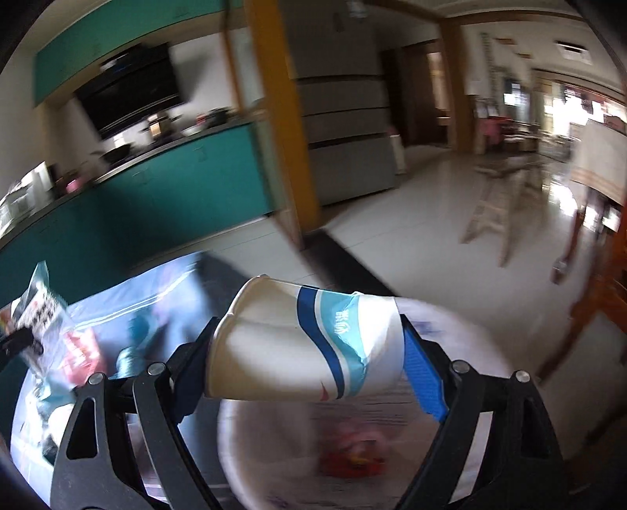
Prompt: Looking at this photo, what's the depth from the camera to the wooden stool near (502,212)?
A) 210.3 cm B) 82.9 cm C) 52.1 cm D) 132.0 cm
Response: B)

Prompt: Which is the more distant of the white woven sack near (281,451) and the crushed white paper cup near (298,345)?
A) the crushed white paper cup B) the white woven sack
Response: B)

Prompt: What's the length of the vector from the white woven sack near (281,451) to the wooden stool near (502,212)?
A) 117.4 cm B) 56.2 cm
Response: A)

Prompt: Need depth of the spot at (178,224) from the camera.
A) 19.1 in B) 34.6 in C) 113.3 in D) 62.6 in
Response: D)

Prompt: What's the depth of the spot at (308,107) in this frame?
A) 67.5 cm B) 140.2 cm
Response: B)

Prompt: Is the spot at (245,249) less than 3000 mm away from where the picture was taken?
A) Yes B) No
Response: A)

